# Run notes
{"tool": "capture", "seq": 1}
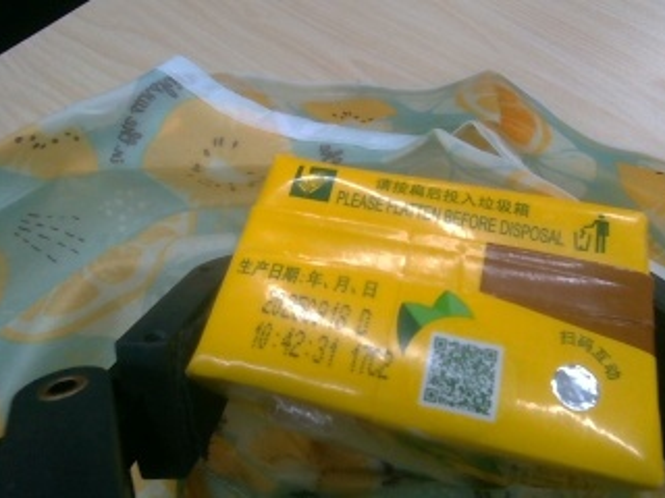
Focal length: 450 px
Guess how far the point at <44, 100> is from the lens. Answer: The depth is 25.6 cm.
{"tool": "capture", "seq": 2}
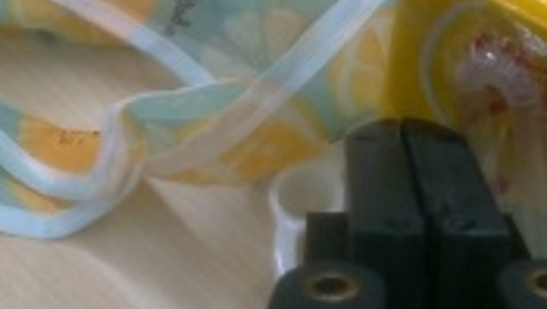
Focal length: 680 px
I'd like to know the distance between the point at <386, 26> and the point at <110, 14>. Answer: Best guess: 9.5 cm.
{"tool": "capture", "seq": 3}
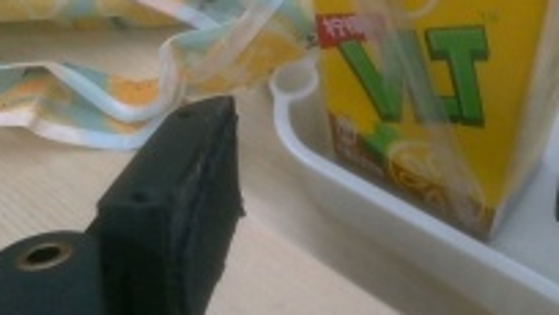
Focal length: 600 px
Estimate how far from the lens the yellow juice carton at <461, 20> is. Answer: Roughly 13.2 cm.
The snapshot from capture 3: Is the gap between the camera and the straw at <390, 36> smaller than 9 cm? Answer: Nope
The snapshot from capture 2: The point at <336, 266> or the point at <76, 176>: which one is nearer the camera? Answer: The point at <336, 266> is nearer the lens.
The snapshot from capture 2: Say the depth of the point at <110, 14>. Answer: It's 20.3 cm away.
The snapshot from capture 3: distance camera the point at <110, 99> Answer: Around 25.2 cm.
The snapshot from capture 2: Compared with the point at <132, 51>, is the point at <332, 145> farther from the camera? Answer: Nope
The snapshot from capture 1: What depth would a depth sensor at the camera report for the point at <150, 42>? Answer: It's roughly 26.9 cm from the lens.
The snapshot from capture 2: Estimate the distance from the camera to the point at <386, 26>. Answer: Depth: 14.2 cm.
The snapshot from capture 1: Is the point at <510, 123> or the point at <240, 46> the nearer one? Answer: The point at <510, 123>.
